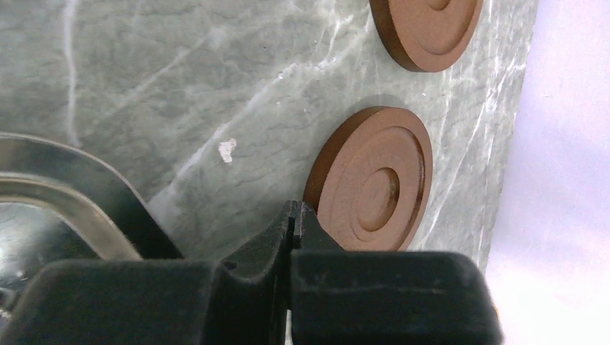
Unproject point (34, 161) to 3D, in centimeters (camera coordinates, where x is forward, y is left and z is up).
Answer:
(8.1, 7.3, 0.3)

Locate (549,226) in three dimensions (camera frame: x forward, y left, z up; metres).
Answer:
(0.387, -0.299, -0.070)

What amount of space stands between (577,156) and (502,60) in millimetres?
171

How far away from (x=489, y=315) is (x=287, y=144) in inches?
4.69

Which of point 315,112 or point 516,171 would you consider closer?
point 315,112

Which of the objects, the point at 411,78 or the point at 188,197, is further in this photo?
the point at 411,78

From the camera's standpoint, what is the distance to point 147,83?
0.329ft

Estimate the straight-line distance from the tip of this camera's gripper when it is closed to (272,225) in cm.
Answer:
4.2

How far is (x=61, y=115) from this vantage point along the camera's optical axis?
8.7 cm

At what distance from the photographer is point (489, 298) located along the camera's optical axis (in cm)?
3.3

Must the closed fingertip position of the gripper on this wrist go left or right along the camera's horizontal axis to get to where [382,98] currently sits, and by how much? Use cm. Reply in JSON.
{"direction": "right", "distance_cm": 4.7}

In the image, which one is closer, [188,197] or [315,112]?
[188,197]

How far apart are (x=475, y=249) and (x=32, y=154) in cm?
39.1

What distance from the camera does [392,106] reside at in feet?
0.617

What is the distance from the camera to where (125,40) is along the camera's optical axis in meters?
0.094

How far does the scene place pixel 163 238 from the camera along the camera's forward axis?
4.15 inches

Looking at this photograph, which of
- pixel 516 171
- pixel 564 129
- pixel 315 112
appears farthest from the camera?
pixel 516 171

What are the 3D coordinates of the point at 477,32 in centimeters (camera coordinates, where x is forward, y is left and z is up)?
(23.9, -12.8, 10.7)

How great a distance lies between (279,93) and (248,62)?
0.062 ft

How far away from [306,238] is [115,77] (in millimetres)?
76

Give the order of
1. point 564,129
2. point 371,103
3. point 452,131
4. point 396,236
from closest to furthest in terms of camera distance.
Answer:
point 371,103 < point 396,236 < point 452,131 < point 564,129

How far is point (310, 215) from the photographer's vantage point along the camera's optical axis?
0.120 m

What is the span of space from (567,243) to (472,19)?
327 millimetres

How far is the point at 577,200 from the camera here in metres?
0.360

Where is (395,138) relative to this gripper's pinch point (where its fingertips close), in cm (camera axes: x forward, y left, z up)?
(3.6, -5.6, 3.8)

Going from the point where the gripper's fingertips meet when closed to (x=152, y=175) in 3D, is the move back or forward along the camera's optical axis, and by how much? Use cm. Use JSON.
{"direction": "back", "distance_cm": 4.1}

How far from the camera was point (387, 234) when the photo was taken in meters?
0.210
